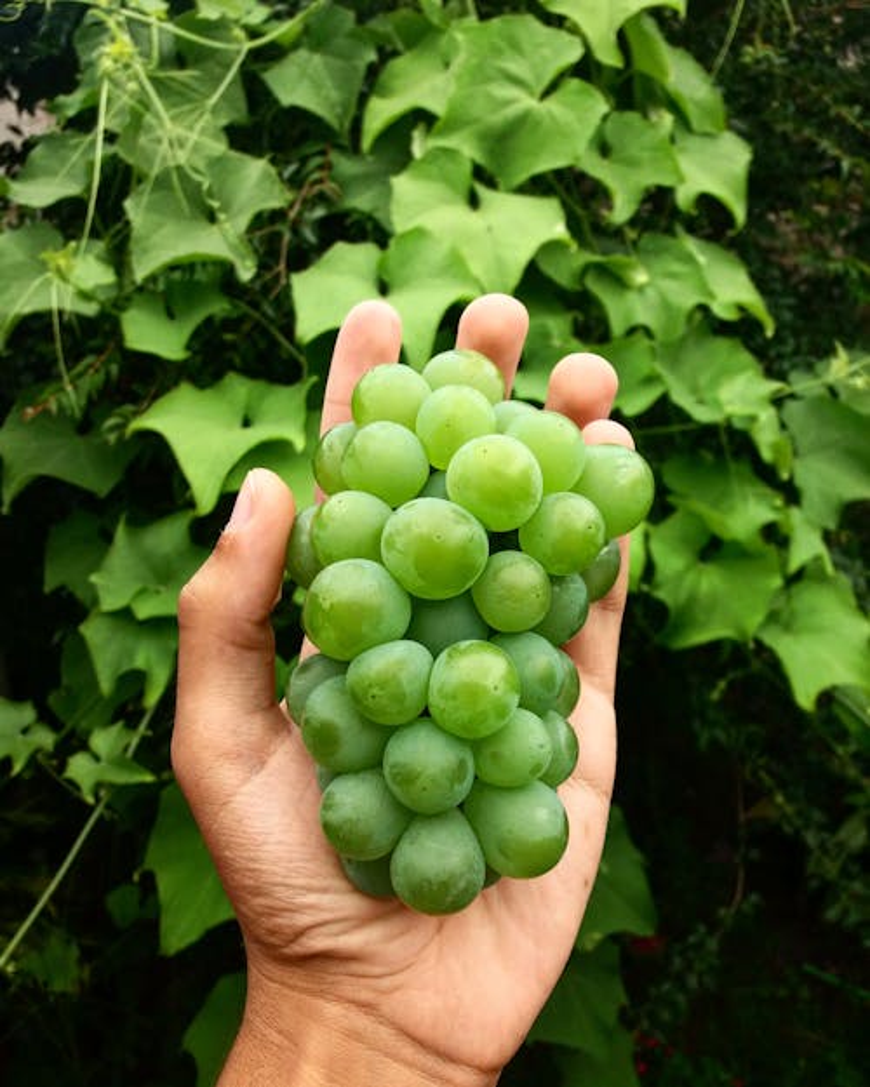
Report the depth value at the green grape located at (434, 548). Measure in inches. 13.9 inches or so.
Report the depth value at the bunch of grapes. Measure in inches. 14.6 inches or so.
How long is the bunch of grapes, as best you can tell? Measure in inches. Roughly 5.3 inches at its longest.
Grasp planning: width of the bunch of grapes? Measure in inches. Close to 2.6 inches.
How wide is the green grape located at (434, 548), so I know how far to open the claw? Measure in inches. Looks like 0.9 inches.
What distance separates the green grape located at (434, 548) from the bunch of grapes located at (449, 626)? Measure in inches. Somewhere around 1.0 inches.
